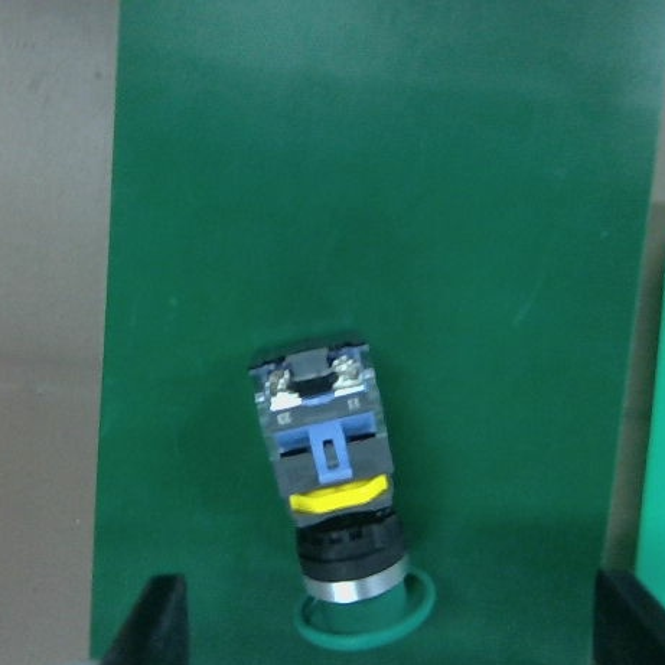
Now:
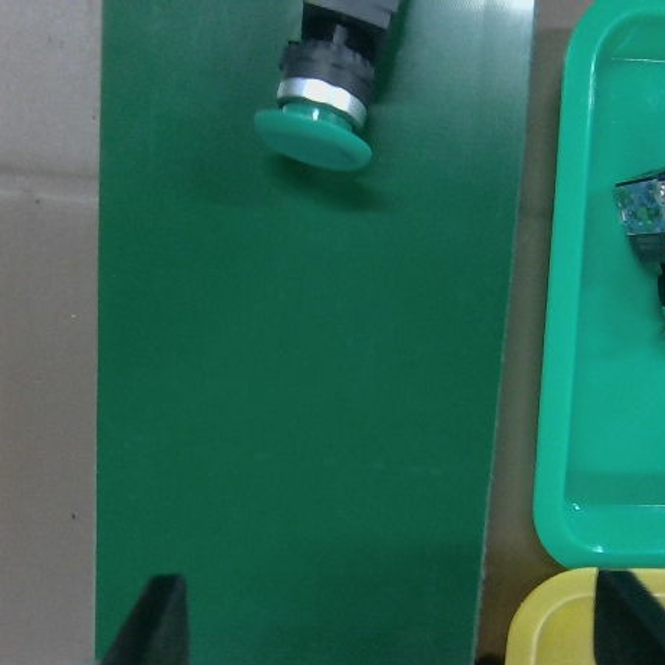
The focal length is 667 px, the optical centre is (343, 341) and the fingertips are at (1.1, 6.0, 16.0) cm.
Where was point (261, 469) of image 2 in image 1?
out of view
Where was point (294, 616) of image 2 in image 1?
out of view
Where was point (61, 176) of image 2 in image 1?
[63, 367]
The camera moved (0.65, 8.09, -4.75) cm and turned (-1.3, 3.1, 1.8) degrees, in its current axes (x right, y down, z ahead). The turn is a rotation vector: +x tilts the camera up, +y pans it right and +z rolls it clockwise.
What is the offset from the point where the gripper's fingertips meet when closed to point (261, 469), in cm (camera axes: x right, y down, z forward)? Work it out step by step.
Same point in image 1: out of view, so can't triangulate
Depth ≈ 24.6 cm
Right of the camera = (x - centre x) × depth / focal length = (261 - 343) × 24.6 / 667 = -3.0 cm
Down from the camera = (y - centre y) × depth / focal length = (469 - 341) × 24.6 / 667 = 4.7 cm
From the fingertips = (right, down, depth) - fingertips = (-3.0, 4.7, 24.6) - (1.1, 6.0, 16.0) = (-4.1, -1.3, 8.6) cm
Would the fingertips close on that exact spot? no
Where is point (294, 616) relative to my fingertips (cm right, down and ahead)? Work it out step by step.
Same point in image 1: out of view, so can't triangulate
Depth ≈ 25.6 cm
Right of the camera = (x - centre x) × depth / focal length = (294 - 343) × 25.6 / 667 = -1.9 cm
Down from the camera = (y - centre y) × depth / focal length = (616 - 341) × 25.6 / 667 = 10.6 cm
From the fingertips = (right, down, depth) - fingertips = (-1.9, 10.6, 25.6) - (1.1, 6.0, 16.0) = (-3.0, 4.6, 9.6) cm
Would the fingertips close on that exact spot? no
